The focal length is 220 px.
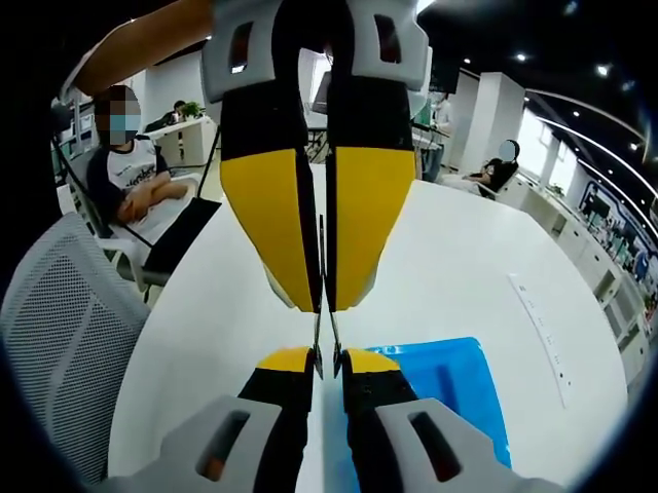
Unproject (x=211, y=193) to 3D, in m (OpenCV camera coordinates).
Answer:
(-1.307, -0.623, 2.048)

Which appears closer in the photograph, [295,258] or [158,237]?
[295,258]

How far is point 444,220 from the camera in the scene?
0.459 metres

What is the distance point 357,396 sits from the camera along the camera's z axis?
6.5 cm

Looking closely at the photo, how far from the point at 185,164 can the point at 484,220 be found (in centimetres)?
381.0

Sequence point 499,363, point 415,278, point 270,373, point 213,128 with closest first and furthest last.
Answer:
point 270,373 → point 499,363 → point 415,278 → point 213,128

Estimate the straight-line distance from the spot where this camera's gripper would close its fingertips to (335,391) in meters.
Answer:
0.078

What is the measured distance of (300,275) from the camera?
0.061 m

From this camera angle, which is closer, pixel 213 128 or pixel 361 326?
pixel 361 326

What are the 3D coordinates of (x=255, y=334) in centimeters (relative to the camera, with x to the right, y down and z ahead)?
(-7.8, 8.6, 20.3)

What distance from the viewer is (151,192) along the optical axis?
579 mm

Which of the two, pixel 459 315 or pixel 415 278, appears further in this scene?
pixel 415 278

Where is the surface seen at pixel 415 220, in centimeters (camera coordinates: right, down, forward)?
(18.0, -6.6, 43.8)

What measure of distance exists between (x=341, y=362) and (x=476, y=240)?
45.4 cm

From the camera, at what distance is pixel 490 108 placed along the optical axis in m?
2.465

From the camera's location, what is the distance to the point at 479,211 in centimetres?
56.3

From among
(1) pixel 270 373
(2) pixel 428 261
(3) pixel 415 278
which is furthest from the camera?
(2) pixel 428 261

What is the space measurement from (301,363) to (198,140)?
354.5cm

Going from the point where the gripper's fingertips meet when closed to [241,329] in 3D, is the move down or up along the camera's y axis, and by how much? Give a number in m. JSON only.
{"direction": "down", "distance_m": 0.021}

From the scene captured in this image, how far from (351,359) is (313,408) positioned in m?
0.110

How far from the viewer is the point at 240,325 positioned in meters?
0.207

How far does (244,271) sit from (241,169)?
24.2cm

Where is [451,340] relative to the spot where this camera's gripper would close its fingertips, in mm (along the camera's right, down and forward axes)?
(104, 19, 36)

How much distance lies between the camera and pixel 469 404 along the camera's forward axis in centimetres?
13.5

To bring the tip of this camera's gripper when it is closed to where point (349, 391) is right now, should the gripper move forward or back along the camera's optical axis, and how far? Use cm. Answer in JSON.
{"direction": "back", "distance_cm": 5.7}

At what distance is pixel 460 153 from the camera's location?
362.1 centimetres

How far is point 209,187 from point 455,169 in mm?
4590
